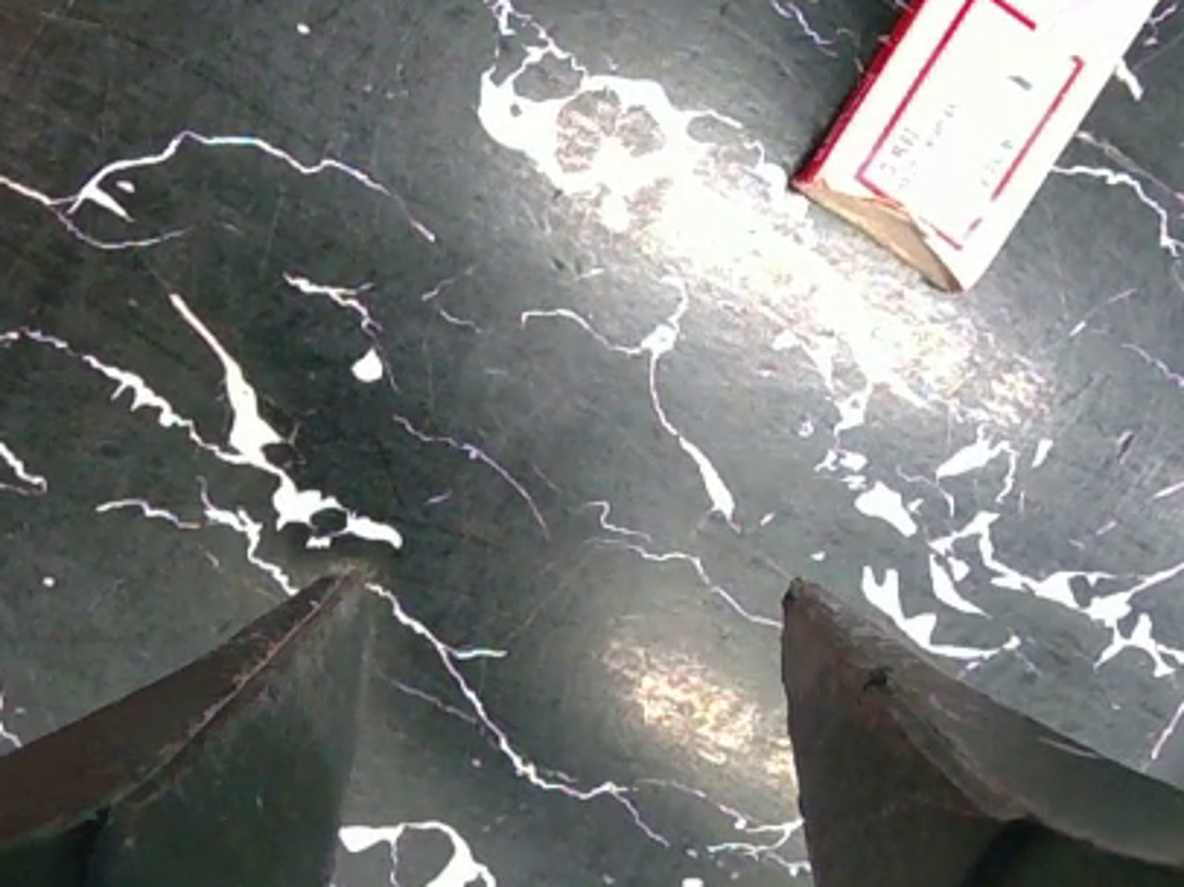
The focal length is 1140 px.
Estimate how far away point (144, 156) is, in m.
0.211
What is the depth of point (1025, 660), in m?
0.251
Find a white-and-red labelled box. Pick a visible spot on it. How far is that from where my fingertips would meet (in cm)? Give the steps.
Where the fingertips would meet: at (569, 610), depth ≈ 14.9 cm
White-and-red labelled box: at (978, 88), depth ≈ 21.5 cm
Ahead = object depth - fingertip depth = 21.5 - 14.9 = 6.6 cm
Right of the fingertips ≈ 7.7 cm
Down from the fingertips ≈ -9.0 cm
Straight-line distance = sqrt(ahead^2 + right^2 + down^2) = sqrt(6.6^2 + 7.7^2 + (-9.0)^2) = 13.6 cm
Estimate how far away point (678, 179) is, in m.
0.223
